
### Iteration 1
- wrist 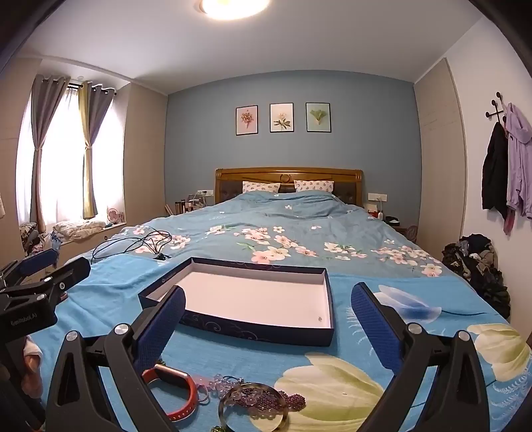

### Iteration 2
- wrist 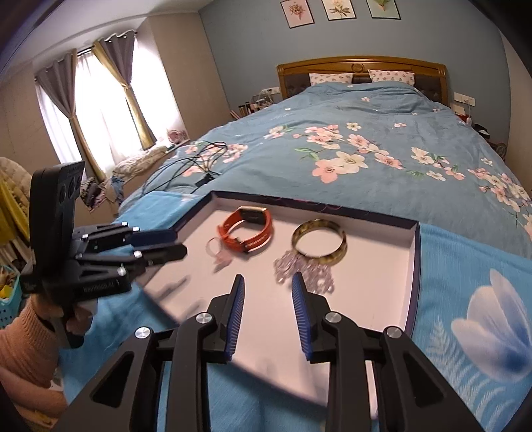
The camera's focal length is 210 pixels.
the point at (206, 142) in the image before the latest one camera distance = 255 cm
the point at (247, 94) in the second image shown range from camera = 228 cm
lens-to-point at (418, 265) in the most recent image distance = 14 cm
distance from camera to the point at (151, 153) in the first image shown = 245 cm
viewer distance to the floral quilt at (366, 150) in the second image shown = 52 cm
